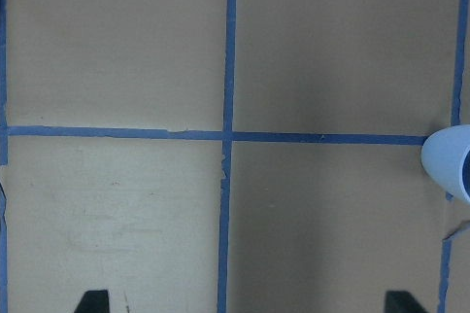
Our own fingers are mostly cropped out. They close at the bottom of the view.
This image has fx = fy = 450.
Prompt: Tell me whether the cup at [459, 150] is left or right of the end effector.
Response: right

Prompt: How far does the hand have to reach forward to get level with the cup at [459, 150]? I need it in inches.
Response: 8.9

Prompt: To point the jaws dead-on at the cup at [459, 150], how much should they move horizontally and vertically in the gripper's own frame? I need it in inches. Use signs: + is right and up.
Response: [7.8, 0.9]

